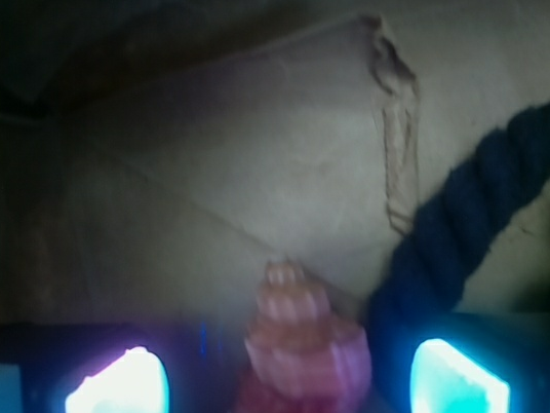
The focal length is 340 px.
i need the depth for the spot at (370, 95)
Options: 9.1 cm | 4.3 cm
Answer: 9.1 cm
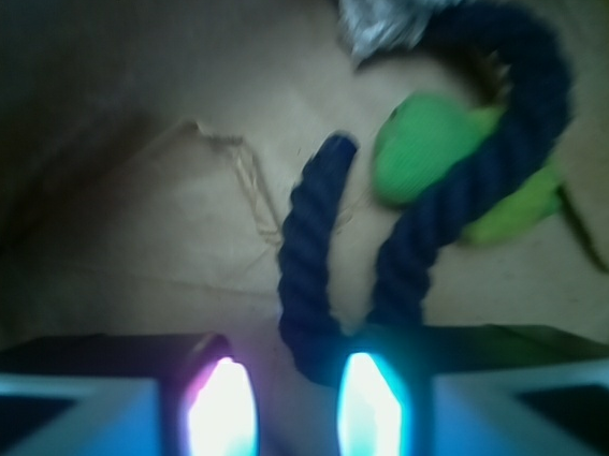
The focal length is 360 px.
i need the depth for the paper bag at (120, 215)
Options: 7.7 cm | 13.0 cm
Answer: 13.0 cm
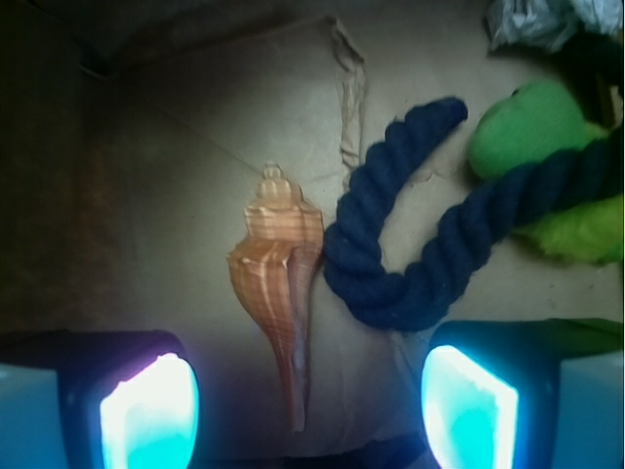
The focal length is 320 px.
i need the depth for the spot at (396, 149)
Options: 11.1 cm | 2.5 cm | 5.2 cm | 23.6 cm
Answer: 11.1 cm
